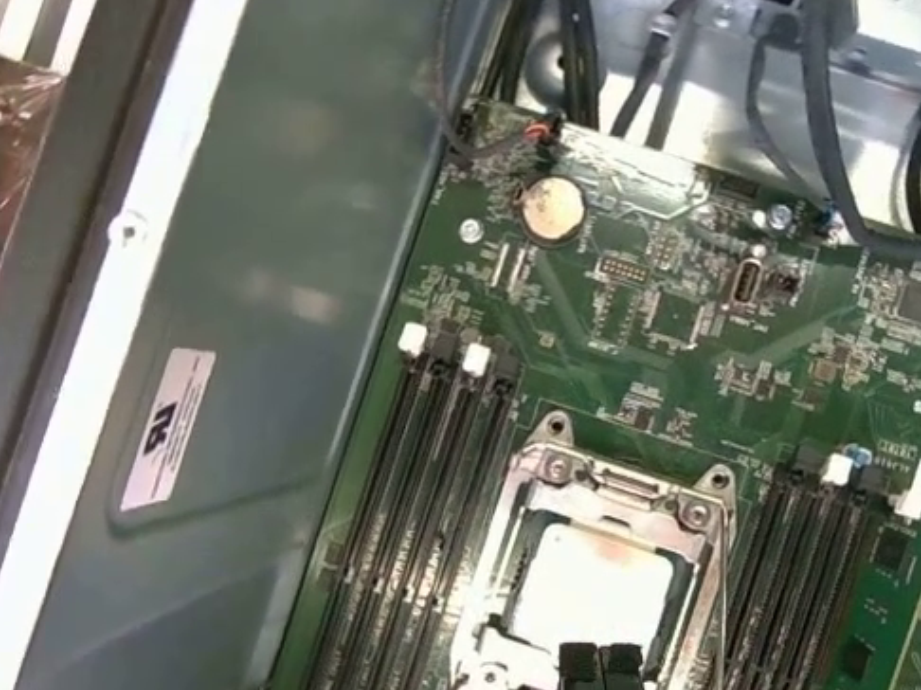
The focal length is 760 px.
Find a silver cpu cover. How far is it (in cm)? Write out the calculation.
Position in the image: (605, 554)
Edges: (480, 554), (707, 627)
Size in pixels = sqrt((707 - 480)^2 + (627 - 554)^2) = 238 px
Actual size: about 7.6 cm
Distance from the camera = focal length * actual size / size in pixels = 760 * 7.6 / 238 = 24.3 cm
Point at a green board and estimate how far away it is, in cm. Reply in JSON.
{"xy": [853, 351], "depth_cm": 24.4}
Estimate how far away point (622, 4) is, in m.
0.265
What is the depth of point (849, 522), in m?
0.238
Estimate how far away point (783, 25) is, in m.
0.257
